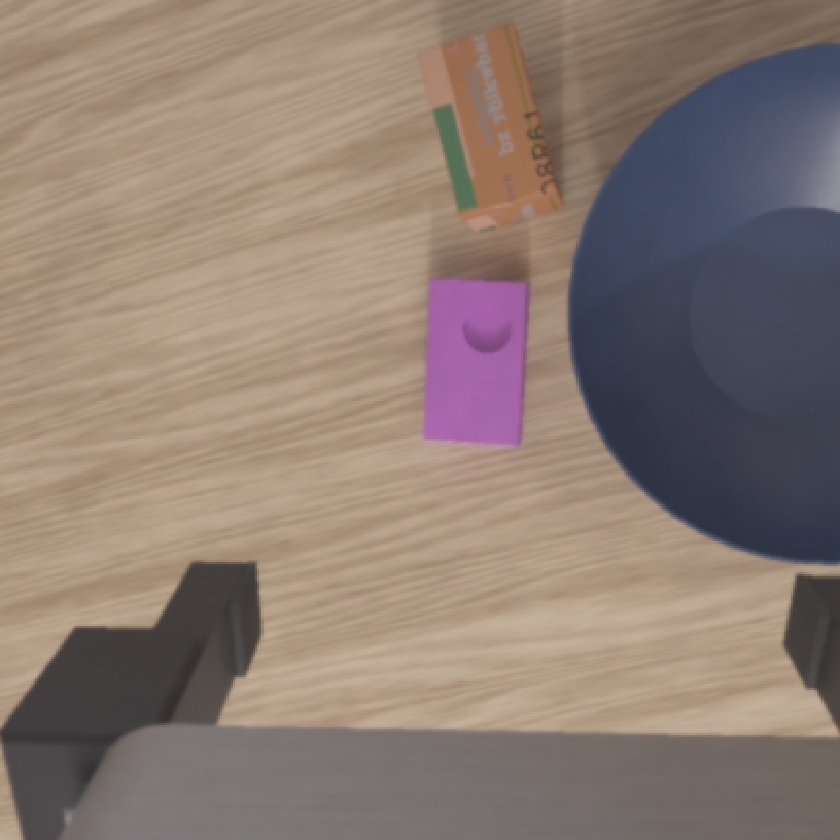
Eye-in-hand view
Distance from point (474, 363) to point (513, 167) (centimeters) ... 8.1cm
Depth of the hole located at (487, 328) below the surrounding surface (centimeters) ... 0.4cm
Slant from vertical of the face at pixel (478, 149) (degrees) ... 90 degrees
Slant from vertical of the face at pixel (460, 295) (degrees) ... 90 degrees
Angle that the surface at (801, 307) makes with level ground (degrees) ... 0 degrees
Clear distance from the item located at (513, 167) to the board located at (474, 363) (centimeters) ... 2.0cm
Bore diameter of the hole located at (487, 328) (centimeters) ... 2.0cm
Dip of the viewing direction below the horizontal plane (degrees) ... 76 degrees
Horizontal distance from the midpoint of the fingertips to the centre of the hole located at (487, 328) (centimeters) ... 6.4cm
